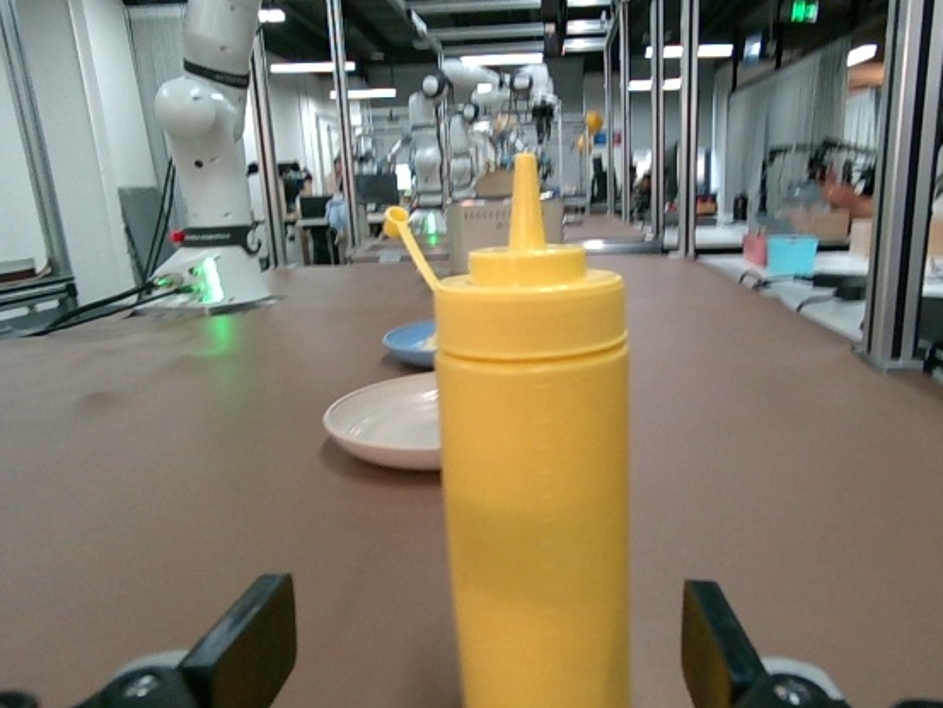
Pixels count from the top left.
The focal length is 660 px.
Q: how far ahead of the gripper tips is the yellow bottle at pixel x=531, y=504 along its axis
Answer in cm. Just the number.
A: 3.6
